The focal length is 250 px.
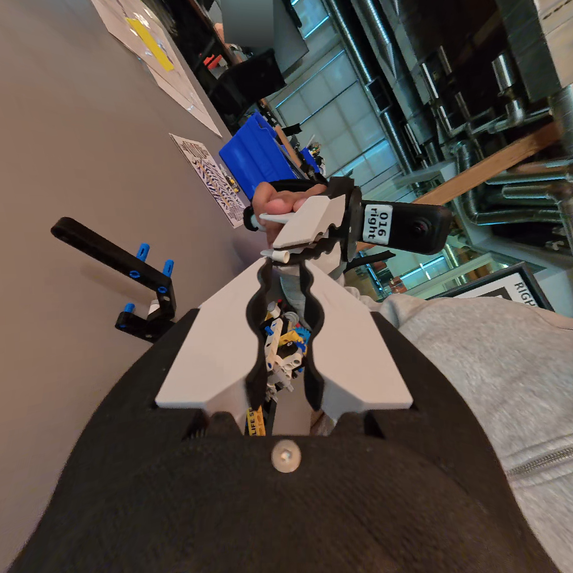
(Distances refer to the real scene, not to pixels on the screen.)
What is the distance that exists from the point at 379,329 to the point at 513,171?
135.92 inches

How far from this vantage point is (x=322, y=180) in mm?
1723

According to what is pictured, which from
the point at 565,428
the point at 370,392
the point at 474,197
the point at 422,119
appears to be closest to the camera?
the point at 370,392

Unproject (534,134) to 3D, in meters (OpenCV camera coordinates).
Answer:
(2.342, -1.434, 2.302)

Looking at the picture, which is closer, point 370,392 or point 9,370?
point 370,392

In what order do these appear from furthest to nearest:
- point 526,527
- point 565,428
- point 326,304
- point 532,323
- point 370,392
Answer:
point 532,323 → point 565,428 → point 326,304 → point 370,392 → point 526,527

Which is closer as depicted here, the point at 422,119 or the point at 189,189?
the point at 189,189

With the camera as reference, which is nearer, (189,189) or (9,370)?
(9,370)

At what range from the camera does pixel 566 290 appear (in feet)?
8.17

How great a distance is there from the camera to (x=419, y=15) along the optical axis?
136.69 inches

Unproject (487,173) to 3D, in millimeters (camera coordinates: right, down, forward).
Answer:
(2024, -1133, 2465)

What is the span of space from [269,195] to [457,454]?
23.9 cm

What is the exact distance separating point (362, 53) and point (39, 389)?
683.0cm

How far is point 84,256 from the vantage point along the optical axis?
5.85 inches

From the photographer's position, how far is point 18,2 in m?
0.21

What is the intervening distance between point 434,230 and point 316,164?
95.10 inches

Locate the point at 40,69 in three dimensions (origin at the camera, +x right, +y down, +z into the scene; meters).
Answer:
(-0.186, -0.164, 0.191)

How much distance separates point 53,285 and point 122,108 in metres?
0.24

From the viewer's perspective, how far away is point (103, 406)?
0.06 m

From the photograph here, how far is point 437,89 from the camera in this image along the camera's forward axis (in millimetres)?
3683

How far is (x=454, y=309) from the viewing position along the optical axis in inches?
13.19

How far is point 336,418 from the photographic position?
0.242ft

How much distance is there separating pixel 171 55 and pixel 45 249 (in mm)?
618
